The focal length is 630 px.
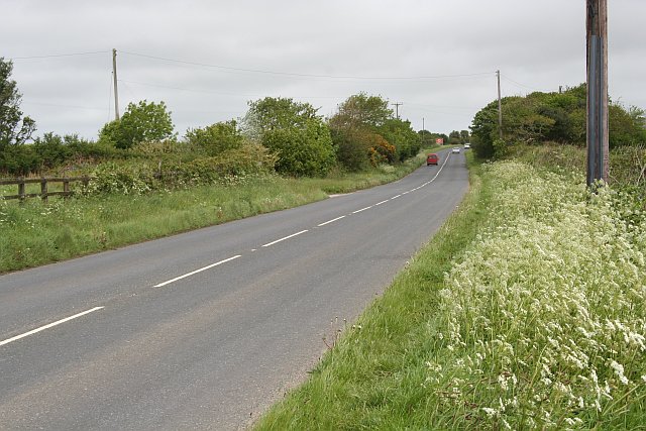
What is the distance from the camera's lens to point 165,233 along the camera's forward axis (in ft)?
60.5

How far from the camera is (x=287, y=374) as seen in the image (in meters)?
5.95

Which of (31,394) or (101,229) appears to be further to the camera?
(101,229)

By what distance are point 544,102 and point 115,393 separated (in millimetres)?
78509

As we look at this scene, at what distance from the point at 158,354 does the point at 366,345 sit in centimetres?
221

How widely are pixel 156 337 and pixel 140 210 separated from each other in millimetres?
13729

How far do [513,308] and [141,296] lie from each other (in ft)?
19.6

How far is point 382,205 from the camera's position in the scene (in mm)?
27906

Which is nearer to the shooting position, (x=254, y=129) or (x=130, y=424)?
(x=130, y=424)

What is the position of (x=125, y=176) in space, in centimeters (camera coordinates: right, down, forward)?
(-678, -135, 2180)

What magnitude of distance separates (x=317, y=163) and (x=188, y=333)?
39993 millimetres

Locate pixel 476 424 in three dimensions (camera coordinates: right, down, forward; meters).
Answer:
(0.93, 1.27, 3.84)

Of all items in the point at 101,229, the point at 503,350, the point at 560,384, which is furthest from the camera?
the point at 101,229

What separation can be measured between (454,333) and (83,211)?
15529mm

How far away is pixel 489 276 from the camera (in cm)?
656

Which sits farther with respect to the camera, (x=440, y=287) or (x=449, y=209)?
(x=449, y=209)

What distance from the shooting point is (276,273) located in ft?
37.7

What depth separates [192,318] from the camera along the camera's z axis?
26.9 ft

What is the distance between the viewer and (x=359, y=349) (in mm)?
5930

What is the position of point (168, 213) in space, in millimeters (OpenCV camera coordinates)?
(-5067, -66, 20750)

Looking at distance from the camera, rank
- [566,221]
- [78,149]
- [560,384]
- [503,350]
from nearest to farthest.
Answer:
1. [560,384]
2. [503,350]
3. [566,221]
4. [78,149]

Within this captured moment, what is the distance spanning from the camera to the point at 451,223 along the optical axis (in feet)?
55.7

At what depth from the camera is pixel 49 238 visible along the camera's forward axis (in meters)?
14.5
